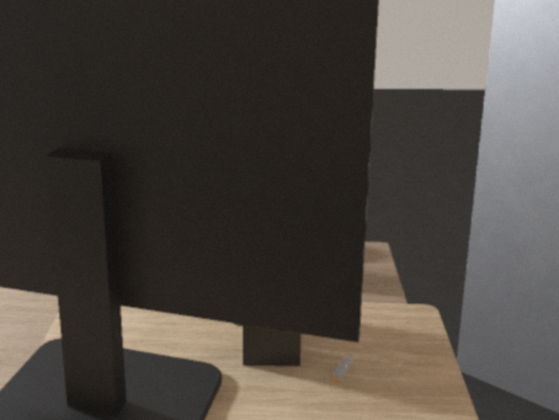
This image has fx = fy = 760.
- the monitor at (128, 169) observed depth: 26.7in
- camera range gap the spot at (288, 302) over the spot at (307, 0): 4.3in
- direct distance the monitor at (128, 169)–the spot at (161, 223): 2.3in
